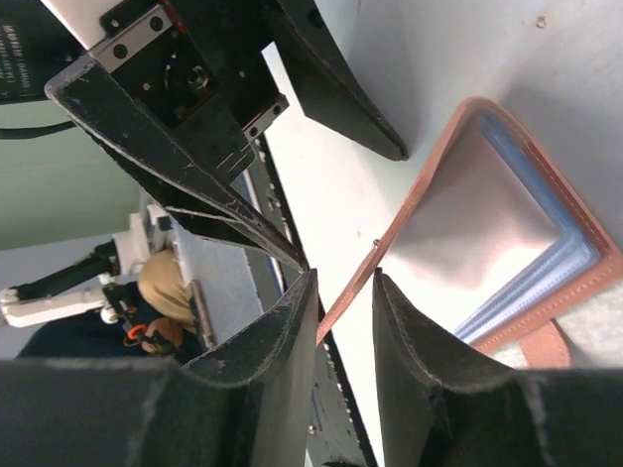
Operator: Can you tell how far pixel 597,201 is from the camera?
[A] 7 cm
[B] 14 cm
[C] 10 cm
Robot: B
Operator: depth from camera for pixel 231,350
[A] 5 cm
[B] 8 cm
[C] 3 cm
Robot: B
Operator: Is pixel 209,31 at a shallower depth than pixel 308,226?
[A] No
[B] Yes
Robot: B
